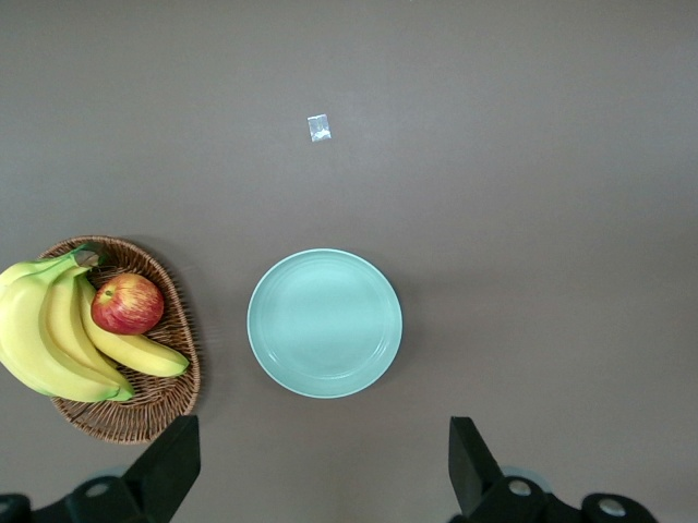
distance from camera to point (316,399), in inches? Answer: 23.0 in or so.
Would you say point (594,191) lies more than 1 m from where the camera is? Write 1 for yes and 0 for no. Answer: 0
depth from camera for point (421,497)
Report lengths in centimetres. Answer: It's 60.7 cm away.
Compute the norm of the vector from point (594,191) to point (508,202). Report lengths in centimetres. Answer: ~11.1 cm
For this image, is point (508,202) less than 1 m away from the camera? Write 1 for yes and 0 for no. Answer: 1
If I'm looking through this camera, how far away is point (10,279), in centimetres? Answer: 45.1 cm.
